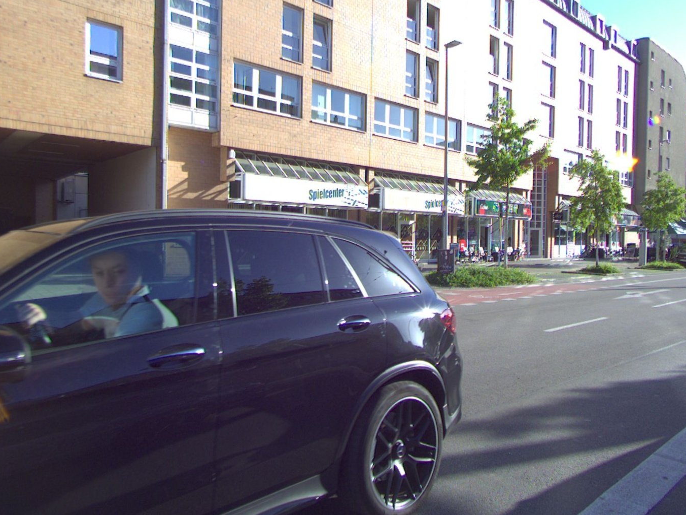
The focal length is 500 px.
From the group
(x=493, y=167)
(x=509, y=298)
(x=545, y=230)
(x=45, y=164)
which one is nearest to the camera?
(x=509, y=298)

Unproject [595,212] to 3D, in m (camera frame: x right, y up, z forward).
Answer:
(14.28, 2.50, 29.13)

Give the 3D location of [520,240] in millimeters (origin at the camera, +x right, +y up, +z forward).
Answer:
(12198, 1115, 35230)

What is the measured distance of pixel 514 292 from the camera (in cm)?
1568

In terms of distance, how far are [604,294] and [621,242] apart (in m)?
37.5

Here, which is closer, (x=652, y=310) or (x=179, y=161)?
(x=652, y=310)

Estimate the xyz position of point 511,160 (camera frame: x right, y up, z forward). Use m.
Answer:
(6.50, 3.62, 19.76)

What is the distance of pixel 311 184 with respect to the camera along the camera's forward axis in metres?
20.9

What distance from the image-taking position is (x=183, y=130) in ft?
59.6

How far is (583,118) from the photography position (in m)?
40.0

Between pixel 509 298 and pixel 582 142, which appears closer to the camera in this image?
pixel 509 298

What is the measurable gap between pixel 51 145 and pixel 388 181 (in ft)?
47.8

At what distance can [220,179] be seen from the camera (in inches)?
759

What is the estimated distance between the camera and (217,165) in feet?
62.9

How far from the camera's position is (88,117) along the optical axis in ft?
50.3

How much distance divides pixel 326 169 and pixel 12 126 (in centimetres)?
1211

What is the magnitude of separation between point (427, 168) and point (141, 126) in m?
15.4

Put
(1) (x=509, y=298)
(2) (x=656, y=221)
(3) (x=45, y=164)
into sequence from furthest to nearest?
1. (2) (x=656, y=221)
2. (3) (x=45, y=164)
3. (1) (x=509, y=298)

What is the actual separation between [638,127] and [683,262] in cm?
1899

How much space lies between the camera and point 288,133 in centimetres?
2059

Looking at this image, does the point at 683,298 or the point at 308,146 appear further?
the point at 308,146

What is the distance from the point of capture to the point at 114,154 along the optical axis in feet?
64.9

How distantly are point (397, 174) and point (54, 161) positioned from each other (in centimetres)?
1624
